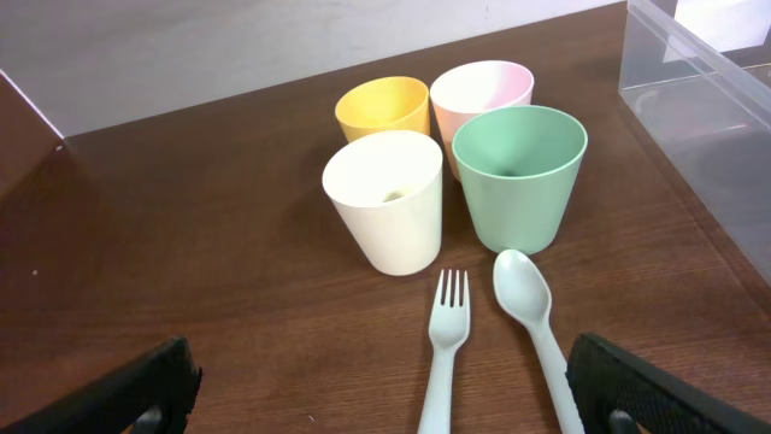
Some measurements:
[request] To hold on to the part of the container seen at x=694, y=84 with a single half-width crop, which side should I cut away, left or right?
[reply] Left.
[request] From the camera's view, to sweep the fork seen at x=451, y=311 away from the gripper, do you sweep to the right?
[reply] Yes.
